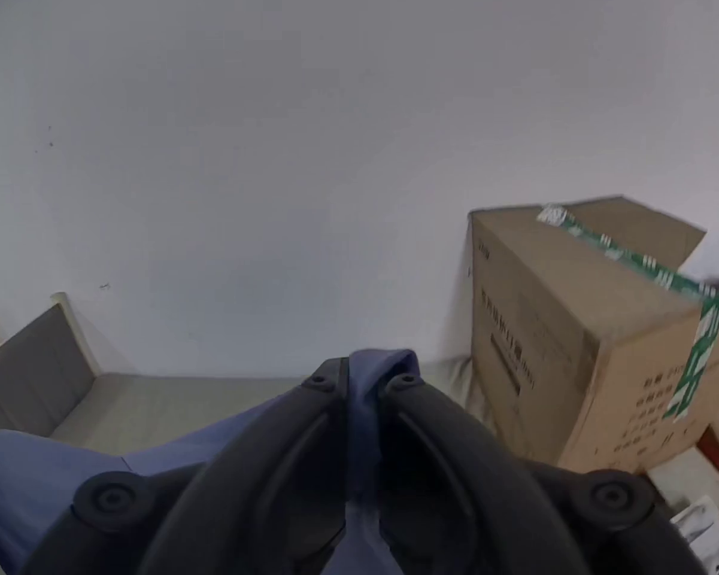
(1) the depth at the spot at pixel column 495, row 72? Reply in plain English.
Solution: The camera is 0.724 m from the spot at pixel column 495, row 72.
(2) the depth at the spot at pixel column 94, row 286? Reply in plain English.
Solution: The camera is 1.034 m from the spot at pixel column 94, row 286.
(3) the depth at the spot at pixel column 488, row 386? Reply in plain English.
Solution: The camera is 0.919 m from the spot at pixel column 488, row 386.
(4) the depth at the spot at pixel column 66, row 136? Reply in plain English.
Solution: The camera is 0.783 m from the spot at pixel column 66, row 136.
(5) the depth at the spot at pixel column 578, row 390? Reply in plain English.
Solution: The camera is 0.432 m from the spot at pixel column 578, row 390.
